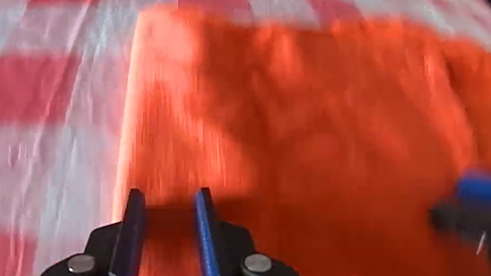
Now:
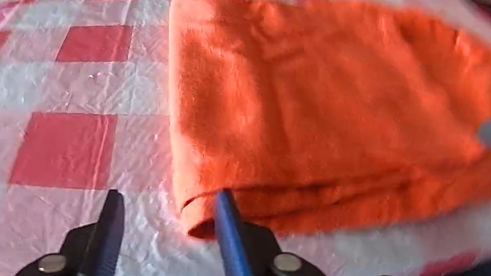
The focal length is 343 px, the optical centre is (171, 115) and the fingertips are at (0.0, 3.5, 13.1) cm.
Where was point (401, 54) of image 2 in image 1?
[448, 105]
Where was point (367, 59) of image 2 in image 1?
[410, 115]
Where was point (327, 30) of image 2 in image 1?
[363, 76]
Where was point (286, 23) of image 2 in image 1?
[306, 67]
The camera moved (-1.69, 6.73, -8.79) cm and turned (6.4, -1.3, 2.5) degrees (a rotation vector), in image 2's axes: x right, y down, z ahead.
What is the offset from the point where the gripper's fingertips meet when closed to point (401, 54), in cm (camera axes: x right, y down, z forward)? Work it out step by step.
Match in image 1: (448, 105)
Lens distortion: too large to triangulate
Depth by eye ≈ 25.1 cm
Right of the camera ≈ 20.4 cm
Down from the camera ≈ -5.5 cm
From the fingertips = (right, down, depth) - fingertips = (20.4, -5.5, 25.1) - (0.0, 3.5, 13.1) = (20.4, -9.0, 12.0) cm
Between the fingers? no
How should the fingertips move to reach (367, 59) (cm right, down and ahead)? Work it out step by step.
Match in image 1: (410, 115)
Lens distortion: too large to triangulate
Depth by eye ≈ 24.8 cm
Right of the camera ≈ 16.3 cm
Down from the camera ≈ -4.7 cm
From the fingertips = (right, down, depth) - fingertips = (16.3, -4.7, 24.8) - (0.0, 3.5, 13.1) = (16.3, -8.2, 11.7) cm
Between the fingers? no
